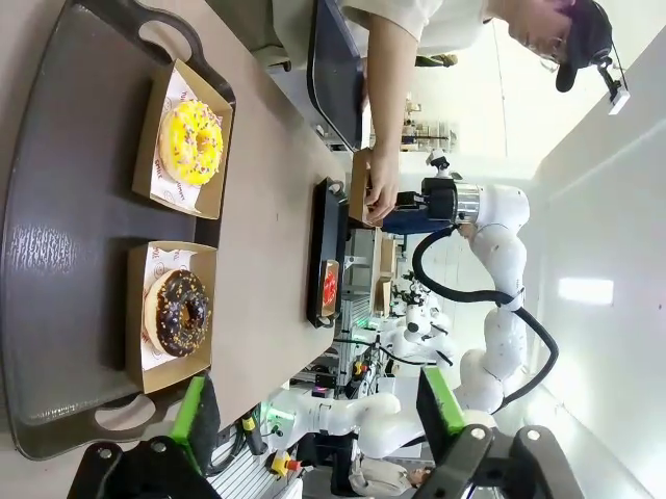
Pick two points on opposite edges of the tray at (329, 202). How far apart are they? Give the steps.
Physical size ≈ 39.7 cm
Edges: (322, 327), (332, 180)
Size in pixels = √((332 − 322)² + (327 − 180)²) = 147 px
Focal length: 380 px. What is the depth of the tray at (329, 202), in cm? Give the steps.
Depth = focal length × physical size ÷ size in pixels = 380 × 39.7 ÷ 147 = 102.6 cm
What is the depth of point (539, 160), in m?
4.03
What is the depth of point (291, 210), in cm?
80.5
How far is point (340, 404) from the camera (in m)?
1.08
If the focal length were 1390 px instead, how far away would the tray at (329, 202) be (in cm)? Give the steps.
Depth = focal length × physical size ÷ size in pixels = 1390 × 39.7 ÷ 147 = 375.4 cm
